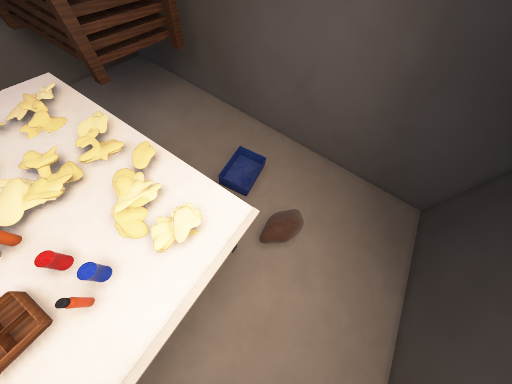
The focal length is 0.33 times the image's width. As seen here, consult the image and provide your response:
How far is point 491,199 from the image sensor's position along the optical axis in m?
1.316

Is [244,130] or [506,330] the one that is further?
[244,130]

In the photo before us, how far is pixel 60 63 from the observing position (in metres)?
2.048

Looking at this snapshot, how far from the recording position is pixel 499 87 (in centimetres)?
108.1

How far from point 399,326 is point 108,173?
2.123m

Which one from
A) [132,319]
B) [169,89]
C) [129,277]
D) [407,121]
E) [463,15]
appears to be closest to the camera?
[132,319]

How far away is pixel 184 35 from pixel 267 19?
41.71 inches

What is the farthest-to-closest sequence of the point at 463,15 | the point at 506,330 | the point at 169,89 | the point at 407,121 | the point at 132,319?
1. the point at 169,89
2. the point at 407,121
3. the point at 463,15
4. the point at 506,330
5. the point at 132,319

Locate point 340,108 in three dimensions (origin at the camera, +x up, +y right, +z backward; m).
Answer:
(0.734, 0.743, -1.654)

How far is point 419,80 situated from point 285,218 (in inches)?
51.47

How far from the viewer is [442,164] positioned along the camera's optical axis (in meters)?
1.521

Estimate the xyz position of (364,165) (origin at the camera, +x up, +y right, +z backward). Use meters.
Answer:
(0.270, 1.107, -1.920)

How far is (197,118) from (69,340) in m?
2.081

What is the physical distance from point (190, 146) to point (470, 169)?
241.3cm

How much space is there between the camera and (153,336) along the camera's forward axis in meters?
0.620

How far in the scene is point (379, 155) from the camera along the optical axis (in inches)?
69.23

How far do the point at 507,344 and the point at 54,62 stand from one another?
4.053 meters

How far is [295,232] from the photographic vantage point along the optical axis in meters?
1.521

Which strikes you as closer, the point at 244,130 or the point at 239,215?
the point at 239,215

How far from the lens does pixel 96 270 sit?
0.610 m

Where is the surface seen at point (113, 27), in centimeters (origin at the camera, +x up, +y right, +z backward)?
(113.5, -98.3, -129.8)

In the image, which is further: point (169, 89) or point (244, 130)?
point (169, 89)

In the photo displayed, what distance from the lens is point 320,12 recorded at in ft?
4.203
